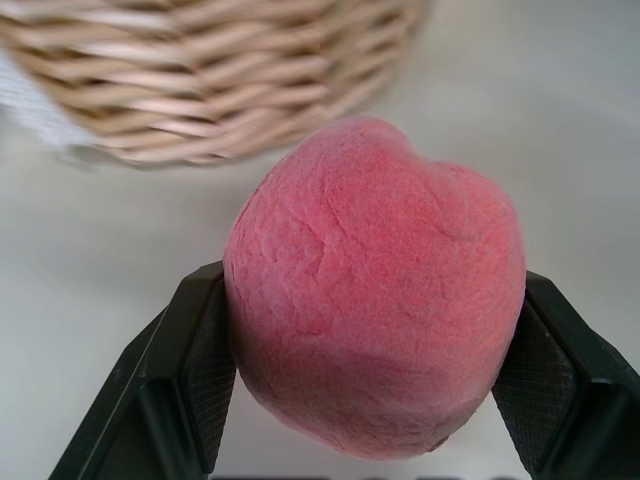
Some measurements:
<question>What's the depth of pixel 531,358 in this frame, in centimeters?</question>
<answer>Roughly 7.0 cm.</answer>
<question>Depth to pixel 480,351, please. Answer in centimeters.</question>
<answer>Roughly 6.3 cm.</answer>
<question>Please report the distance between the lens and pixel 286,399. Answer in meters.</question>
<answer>Roughly 0.068 m.</answer>
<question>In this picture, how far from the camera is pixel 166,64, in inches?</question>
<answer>Roughly 4.0 in.</answer>
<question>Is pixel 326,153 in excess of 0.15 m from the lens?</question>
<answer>No.</answer>
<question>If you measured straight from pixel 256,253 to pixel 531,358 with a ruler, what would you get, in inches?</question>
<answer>Roughly 2.1 in.</answer>
